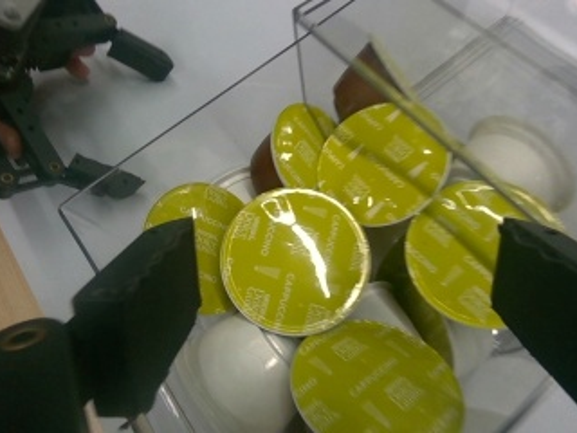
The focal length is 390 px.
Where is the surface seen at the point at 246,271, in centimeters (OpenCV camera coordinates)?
(-1.4, 1.9, 13.7)

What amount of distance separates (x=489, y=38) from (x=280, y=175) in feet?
0.74

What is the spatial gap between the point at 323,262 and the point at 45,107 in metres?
0.27

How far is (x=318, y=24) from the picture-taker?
0.15m

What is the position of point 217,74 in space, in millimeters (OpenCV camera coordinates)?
(-53, -105, 294)

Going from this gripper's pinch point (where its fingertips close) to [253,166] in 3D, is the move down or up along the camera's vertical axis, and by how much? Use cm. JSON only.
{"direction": "up", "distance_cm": 2.8}

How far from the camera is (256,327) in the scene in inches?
5.25

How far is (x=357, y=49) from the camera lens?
0.565 feet

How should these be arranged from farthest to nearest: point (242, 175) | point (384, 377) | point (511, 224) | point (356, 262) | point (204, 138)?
point (242, 175) > point (204, 138) > point (356, 262) > point (384, 377) > point (511, 224)

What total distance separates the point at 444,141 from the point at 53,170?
0.656 feet

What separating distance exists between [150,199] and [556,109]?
0.25 meters

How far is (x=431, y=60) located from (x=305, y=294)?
0.706ft

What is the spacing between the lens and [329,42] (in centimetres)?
14.8

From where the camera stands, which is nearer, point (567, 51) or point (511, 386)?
point (511, 386)

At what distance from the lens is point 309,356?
0.411ft

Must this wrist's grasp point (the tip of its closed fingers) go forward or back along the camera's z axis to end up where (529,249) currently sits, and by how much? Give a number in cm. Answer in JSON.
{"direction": "back", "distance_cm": 3.4}

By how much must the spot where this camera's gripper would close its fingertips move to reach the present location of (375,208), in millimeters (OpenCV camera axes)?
(18, -9, 34)

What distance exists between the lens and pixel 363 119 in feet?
0.53

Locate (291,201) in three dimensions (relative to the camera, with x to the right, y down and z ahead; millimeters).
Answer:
(1, -6, 144)

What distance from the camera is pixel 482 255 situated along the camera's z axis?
13.2 cm

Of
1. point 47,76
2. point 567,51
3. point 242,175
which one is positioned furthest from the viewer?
point 47,76

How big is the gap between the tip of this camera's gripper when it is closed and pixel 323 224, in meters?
0.03

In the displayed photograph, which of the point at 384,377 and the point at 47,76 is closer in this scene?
the point at 384,377

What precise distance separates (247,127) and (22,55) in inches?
5.68

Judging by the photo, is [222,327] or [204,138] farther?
[204,138]

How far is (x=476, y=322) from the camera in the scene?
0.419 feet

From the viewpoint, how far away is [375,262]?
0.544ft
